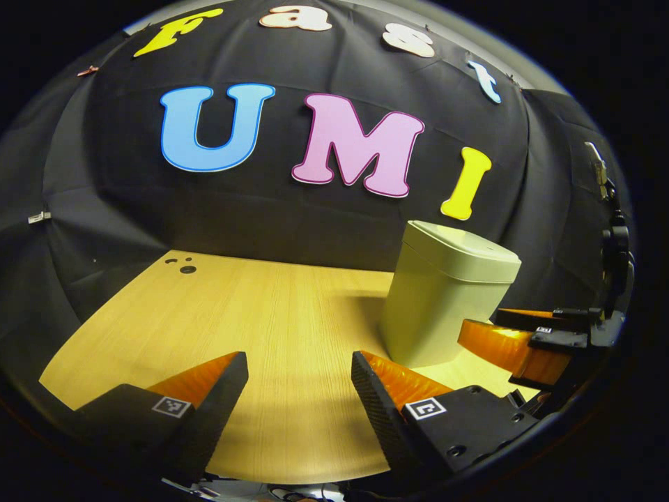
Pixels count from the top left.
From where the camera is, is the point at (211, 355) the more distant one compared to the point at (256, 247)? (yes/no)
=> no
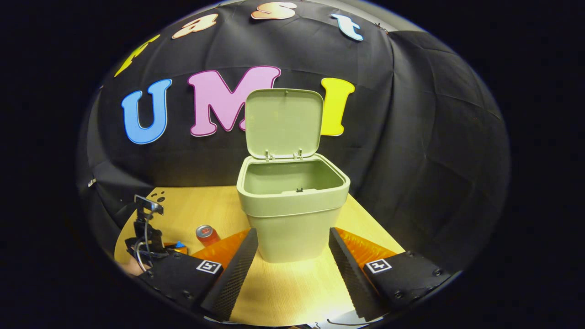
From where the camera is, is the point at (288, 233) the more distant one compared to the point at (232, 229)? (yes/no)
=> no
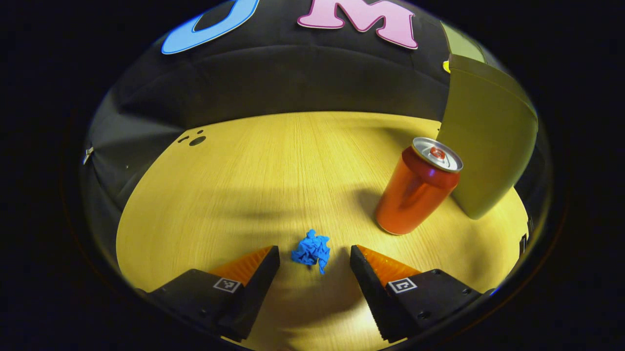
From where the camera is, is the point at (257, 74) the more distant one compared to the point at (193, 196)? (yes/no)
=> yes
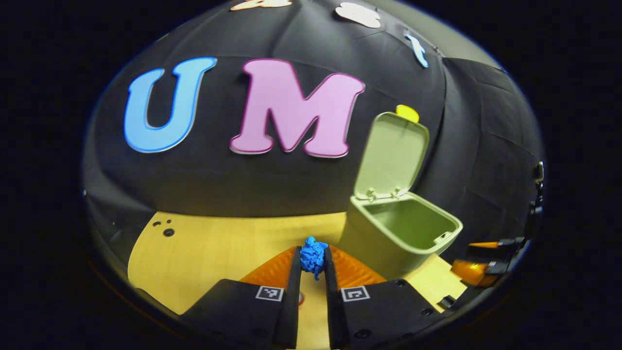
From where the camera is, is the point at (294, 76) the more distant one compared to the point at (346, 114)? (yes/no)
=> no
